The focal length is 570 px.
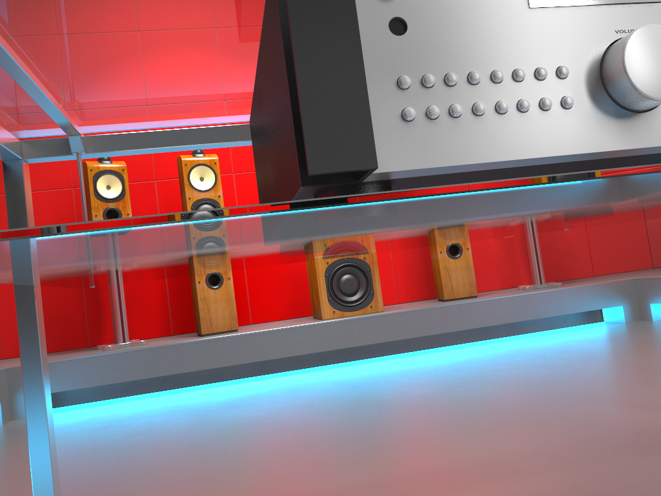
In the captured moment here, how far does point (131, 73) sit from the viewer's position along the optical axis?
0.60m

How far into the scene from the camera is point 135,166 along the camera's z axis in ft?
12.0

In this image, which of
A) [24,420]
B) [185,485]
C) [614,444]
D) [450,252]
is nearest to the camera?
[614,444]

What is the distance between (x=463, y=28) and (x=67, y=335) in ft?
12.0

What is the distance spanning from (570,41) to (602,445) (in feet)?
3.92

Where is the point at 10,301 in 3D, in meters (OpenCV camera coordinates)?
(-1.94, 0.33, 3.47)

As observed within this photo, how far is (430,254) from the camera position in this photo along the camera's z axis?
3676mm

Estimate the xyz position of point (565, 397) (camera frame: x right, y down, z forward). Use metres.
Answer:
(0.73, 0.46, 1.77)

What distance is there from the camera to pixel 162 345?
285 centimetres

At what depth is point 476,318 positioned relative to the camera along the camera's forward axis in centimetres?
316

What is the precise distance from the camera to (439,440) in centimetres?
149

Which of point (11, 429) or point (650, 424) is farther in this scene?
point (11, 429)

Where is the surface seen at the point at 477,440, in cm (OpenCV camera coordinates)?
(37, 49, 145)

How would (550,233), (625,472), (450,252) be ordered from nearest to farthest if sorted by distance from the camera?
(625,472) → (450,252) → (550,233)

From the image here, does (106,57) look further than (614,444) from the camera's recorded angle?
No

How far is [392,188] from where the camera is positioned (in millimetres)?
384

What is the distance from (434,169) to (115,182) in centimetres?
308

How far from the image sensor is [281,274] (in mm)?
3779

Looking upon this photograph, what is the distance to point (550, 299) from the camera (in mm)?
3248

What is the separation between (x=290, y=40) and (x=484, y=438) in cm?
134

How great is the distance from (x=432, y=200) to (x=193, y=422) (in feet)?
6.61

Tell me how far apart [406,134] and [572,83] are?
0.37ft

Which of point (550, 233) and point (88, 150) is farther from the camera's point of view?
point (550, 233)
